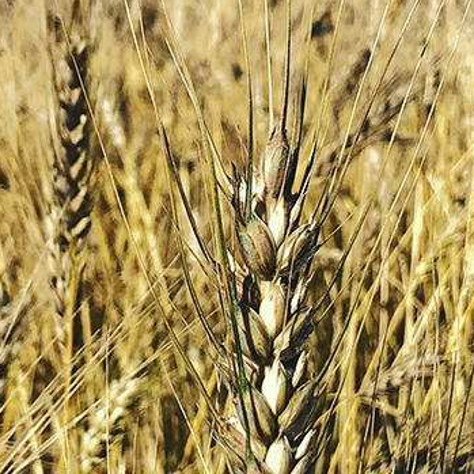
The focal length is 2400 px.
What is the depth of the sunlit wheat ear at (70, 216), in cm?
52.4
